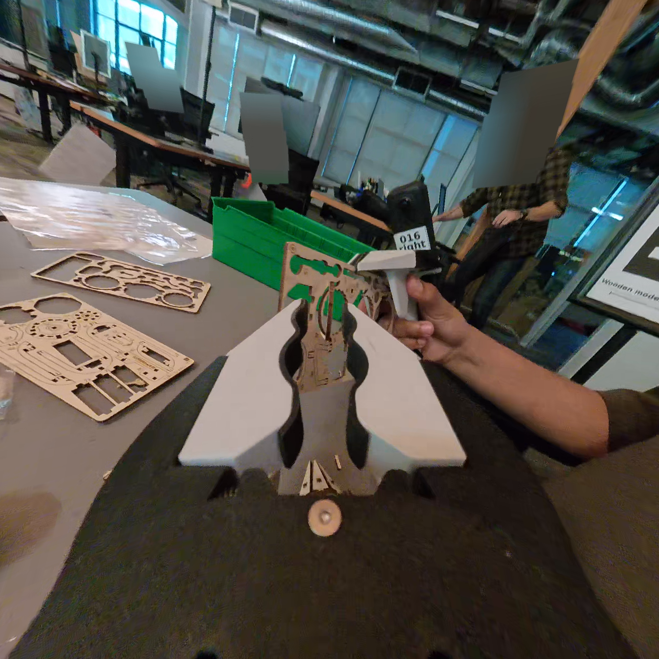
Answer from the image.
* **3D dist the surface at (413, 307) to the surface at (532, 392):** 0.2 meters
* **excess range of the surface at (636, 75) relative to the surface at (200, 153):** 0.4 meters
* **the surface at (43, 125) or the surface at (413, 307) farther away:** the surface at (43, 125)
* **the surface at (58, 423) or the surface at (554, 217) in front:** the surface at (58, 423)
